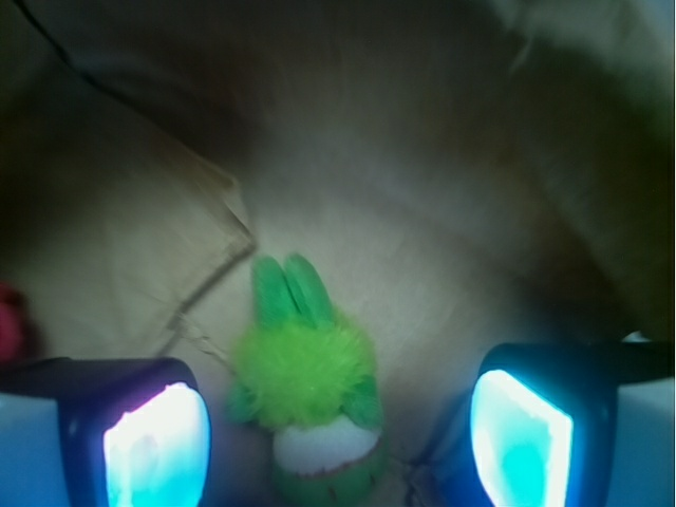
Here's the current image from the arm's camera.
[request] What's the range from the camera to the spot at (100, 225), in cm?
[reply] Around 12.6cm.
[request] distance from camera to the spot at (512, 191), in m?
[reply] I'd say 0.110m.
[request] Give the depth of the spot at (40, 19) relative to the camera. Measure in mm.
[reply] It's 93mm away.
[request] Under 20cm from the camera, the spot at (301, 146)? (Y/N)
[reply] Y.
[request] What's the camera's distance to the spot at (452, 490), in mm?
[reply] Maybe 115mm.
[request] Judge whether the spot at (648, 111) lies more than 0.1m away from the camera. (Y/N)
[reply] N.
